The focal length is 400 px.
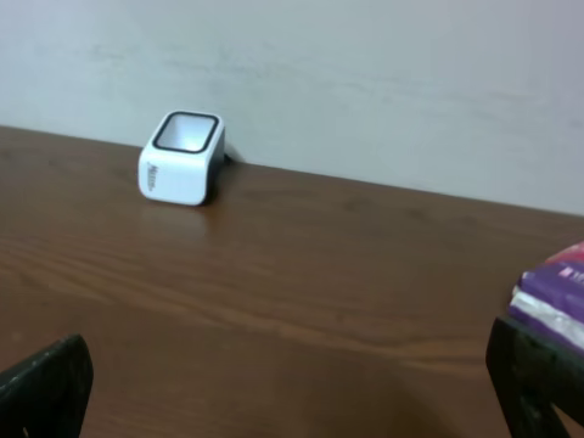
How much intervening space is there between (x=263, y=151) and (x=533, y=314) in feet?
1.35

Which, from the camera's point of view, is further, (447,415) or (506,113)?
(506,113)

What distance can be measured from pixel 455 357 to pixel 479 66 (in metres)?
0.36

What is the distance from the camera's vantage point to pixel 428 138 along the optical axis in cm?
55.2

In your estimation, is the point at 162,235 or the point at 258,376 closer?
the point at 258,376

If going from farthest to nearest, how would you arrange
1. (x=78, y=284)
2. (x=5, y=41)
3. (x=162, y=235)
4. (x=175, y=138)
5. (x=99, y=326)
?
(x=5, y=41) > (x=175, y=138) > (x=162, y=235) > (x=78, y=284) > (x=99, y=326)

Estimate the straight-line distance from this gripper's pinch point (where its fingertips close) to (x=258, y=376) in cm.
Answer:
21.3

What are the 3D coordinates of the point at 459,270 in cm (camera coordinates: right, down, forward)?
(18.0, 5.6, 43.2)

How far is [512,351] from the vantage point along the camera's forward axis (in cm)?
8.6

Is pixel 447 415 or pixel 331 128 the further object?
pixel 331 128

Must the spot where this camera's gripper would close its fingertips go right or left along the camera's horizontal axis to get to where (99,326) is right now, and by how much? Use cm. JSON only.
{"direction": "left", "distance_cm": 15.3}

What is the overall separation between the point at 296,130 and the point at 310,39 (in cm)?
12.6

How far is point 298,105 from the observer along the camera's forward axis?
0.56 metres

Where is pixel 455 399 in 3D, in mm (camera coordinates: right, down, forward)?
(119, 131, 289)

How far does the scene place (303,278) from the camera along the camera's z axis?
1.294 ft

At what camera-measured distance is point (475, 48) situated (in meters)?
0.49

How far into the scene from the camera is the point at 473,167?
561 millimetres

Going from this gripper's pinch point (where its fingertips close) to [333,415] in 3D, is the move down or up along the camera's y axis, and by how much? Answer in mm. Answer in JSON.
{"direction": "down", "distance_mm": 99}

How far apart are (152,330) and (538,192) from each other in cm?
53.5

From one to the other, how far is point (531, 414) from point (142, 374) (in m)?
0.26

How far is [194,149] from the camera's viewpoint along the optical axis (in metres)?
0.48

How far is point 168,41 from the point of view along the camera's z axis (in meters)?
0.56

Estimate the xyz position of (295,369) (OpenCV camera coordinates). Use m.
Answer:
(0.002, 0.114, 0.299)

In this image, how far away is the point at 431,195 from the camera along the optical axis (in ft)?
1.93

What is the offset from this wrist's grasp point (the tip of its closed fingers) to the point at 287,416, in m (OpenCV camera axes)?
(0.000, 0.098, 0.170)

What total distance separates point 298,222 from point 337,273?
0.337ft

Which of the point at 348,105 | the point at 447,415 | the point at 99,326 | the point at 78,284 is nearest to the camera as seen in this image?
the point at 447,415
